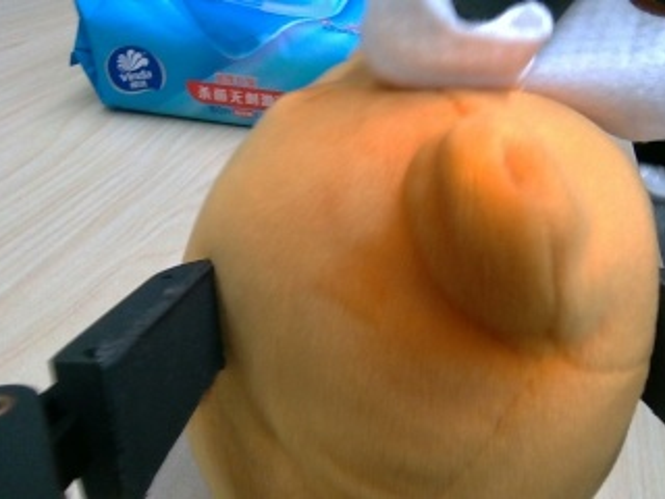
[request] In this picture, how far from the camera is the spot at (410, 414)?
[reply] About 7.0 centimetres.
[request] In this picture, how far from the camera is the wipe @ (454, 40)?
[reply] About 8.4 centimetres.
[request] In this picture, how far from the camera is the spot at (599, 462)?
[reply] About 7.1 centimetres.
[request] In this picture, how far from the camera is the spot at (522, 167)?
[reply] About 6.3 centimetres.
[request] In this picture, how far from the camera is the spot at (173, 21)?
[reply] About 27.0 centimetres.
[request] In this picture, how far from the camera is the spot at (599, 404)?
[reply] About 6.7 centimetres.
